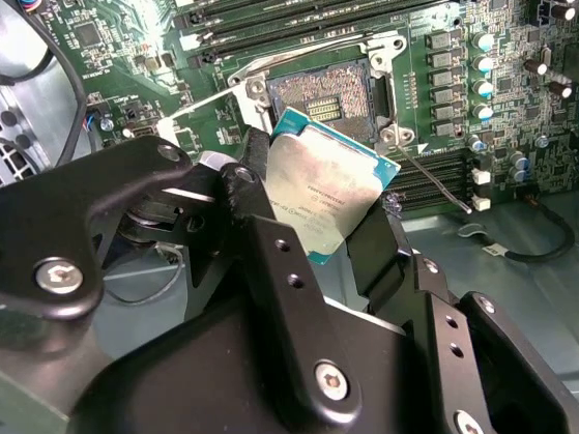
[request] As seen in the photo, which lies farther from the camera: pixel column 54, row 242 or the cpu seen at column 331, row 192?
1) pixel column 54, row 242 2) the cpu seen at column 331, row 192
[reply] 2
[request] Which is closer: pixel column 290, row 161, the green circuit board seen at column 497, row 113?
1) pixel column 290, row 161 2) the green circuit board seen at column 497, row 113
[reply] 1
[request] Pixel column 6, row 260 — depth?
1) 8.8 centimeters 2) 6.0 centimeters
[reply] 2
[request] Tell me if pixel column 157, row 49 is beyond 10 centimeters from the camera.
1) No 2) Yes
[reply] 2
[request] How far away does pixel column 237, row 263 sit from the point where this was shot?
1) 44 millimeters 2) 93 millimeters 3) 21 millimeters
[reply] 2
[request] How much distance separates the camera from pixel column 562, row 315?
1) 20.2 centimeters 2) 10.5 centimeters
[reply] 1
